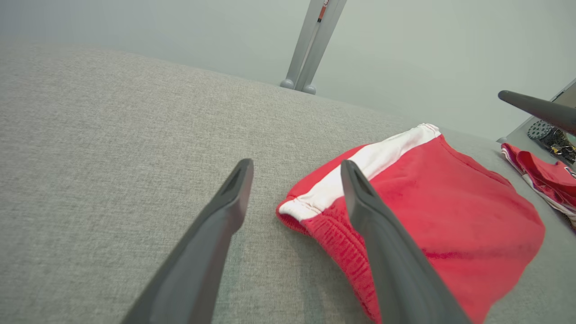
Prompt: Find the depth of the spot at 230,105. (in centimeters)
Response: 24.7 cm

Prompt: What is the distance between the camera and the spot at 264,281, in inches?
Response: 5.3 in

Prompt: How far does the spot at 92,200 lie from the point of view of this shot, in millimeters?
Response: 135 mm

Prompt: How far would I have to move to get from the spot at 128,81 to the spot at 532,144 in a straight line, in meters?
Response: 1.422 m

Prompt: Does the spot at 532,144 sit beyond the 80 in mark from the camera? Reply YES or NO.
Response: NO

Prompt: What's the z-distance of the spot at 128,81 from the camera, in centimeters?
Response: 22.5 cm

